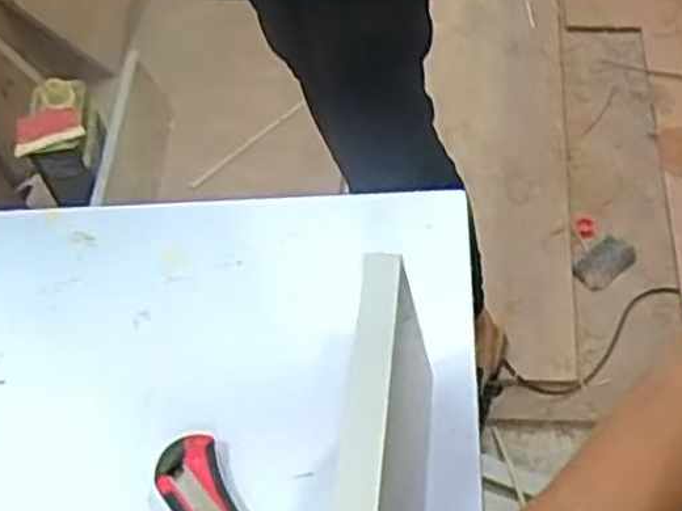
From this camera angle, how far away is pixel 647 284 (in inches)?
63.77

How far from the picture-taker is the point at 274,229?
768 mm

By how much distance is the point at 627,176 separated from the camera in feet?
5.922

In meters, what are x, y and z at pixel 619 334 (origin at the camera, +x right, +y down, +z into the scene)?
(0.501, 0.142, 1.561)

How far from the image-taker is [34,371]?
28.40 inches

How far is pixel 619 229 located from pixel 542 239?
154mm

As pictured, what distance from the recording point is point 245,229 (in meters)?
0.766

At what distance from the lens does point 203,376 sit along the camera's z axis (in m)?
0.732

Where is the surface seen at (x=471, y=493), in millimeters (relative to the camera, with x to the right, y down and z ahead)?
(90, 160, 605)

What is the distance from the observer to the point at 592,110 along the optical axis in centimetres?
190.1

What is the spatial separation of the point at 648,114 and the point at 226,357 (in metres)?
1.425

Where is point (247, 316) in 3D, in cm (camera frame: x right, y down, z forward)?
(-7.0, 4.8, 74.1)

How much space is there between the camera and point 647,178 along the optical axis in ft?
5.904

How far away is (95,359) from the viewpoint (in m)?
0.723
